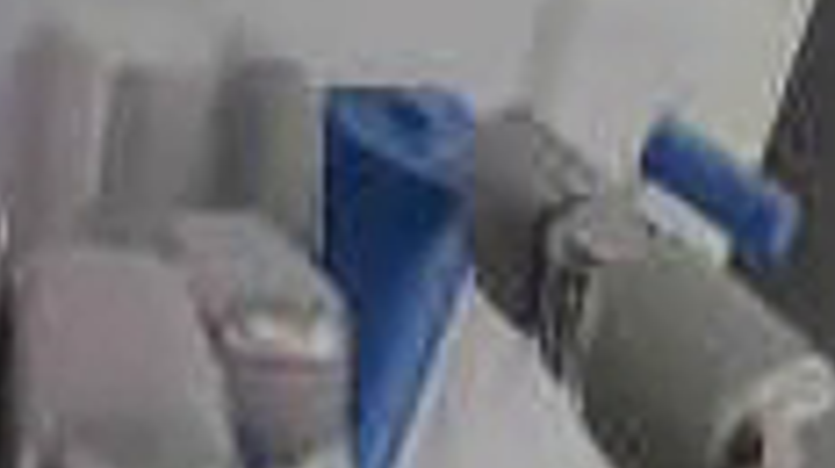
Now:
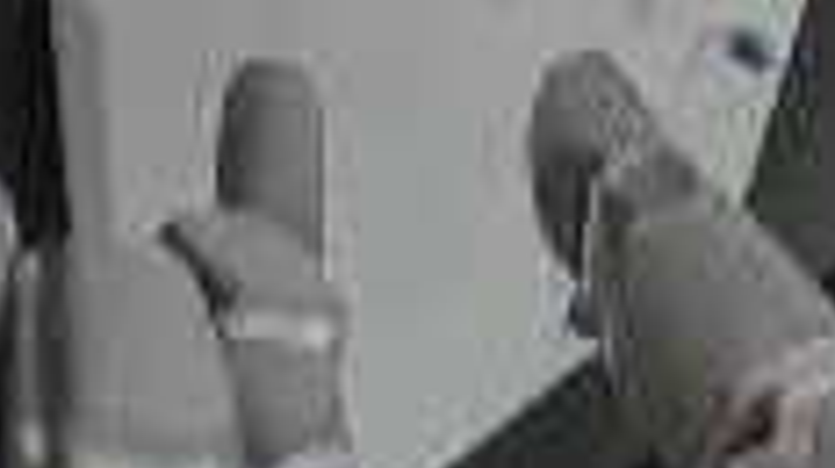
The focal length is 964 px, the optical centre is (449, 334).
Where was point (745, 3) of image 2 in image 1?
out of view
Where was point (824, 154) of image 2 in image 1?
out of view
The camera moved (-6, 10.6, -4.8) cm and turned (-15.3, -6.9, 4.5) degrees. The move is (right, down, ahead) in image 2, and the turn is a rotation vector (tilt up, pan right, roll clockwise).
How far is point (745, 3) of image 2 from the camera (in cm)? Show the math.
Same point in image 1: out of view, so can't triangulate
Depth by eye ≈ 39.7 cm
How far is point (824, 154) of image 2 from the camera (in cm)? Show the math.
Same point in image 1: out of view, so can't triangulate
Depth by eye ≈ 62.9 cm
